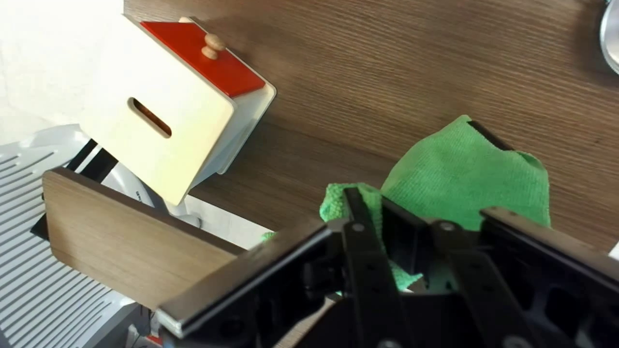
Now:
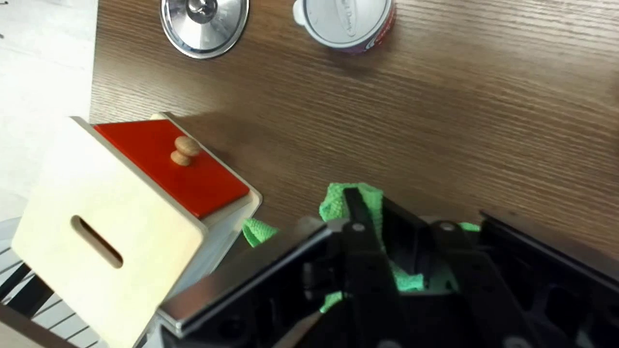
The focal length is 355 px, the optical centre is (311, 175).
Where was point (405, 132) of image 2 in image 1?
[396, 29]
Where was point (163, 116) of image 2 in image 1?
[189, 19]
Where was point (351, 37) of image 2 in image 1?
out of view
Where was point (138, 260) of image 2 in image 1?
[183, 129]
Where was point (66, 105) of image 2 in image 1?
[77, 27]
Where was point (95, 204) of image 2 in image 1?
[146, 87]
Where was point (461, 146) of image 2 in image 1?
[441, 40]
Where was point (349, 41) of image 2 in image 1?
out of view
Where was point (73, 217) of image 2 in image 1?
[129, 99]
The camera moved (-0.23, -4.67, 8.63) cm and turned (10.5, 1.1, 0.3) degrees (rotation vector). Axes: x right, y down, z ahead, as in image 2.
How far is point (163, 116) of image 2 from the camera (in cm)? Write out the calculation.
Same point in image 1: (189, 19)
Lens distortion: small
With the camera's turn undone = (189, 19) rotated by (-10.5, -1.1, -0.3) degrees = (188, 91)
Shift in x = 188 − 163 = 25 px
Pixels from centre = 188 − 311 = -123 px
Depth = (focal length × move right − pixels from centre × move ahead) / shift = (355 × (-0.23) − (-123) × 8.63) / 25 = (-81.65 − (-1061.49)) / 25 = 979.84 / 25 = 39.2 cm
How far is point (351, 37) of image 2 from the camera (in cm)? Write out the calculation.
Same point in image 1: out of view, so can't triangulate
Depth ≈ 27.1 cm
